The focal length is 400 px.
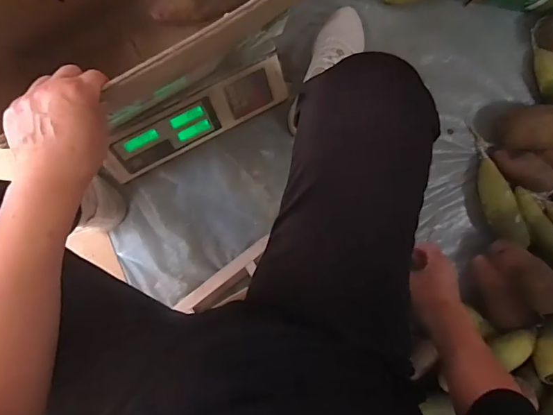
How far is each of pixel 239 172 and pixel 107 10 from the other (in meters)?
0.329

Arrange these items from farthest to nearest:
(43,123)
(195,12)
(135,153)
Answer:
(135,153) > (195,12) > (43,123)

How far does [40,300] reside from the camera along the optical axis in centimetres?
29.7

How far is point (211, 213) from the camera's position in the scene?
74.0 cm

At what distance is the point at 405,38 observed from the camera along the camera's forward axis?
31.93 inches

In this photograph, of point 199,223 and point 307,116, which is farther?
point 199,223

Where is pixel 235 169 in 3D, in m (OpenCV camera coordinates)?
(-0.075, -0.071, 0.729)

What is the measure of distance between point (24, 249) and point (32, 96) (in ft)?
0.414

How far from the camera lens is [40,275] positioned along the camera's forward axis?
0.296m

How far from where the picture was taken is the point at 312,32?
70.5cm

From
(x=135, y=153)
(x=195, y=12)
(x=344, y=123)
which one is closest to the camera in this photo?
(x=344, y=123)

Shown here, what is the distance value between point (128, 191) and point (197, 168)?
0.131 m

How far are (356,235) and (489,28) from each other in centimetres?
65.2

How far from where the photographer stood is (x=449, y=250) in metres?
0.826

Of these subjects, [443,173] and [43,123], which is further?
[443,173]

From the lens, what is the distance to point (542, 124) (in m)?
0.723

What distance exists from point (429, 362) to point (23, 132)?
26.89 inches

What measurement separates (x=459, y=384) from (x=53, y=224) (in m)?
0.454

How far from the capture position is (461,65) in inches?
30.92

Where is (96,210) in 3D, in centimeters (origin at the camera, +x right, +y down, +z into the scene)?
(-28.2, 0.3, 62.5)

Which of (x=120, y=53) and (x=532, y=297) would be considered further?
(x=532, y=297)

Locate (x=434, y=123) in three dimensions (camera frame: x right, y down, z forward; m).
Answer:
(0.139, -0.074, 0.347)

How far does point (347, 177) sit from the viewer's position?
1.220 ft
